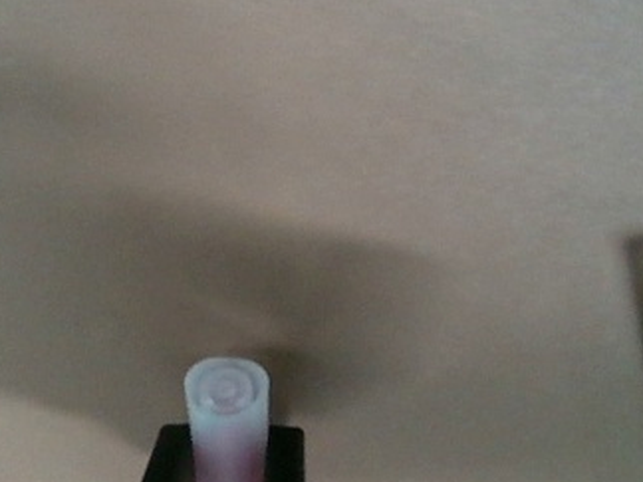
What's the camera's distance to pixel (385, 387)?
That's 15.5 cm.
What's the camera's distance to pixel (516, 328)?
That's 14.3 cm.
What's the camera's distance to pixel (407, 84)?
That's 11.3 cm.
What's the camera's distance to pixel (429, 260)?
That's 13.4 cm.
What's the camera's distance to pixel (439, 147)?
That's 12.0 cm.
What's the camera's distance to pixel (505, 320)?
That's 14.2 cm.
